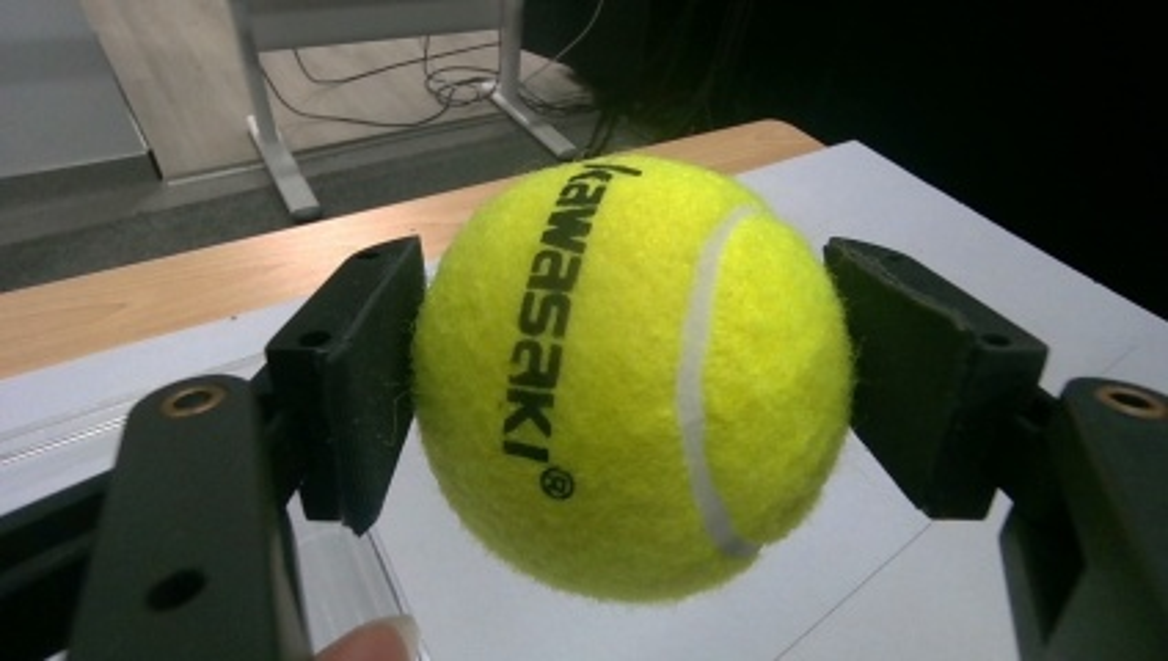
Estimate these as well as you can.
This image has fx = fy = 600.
the tennis ball physical width = 66 millimetres
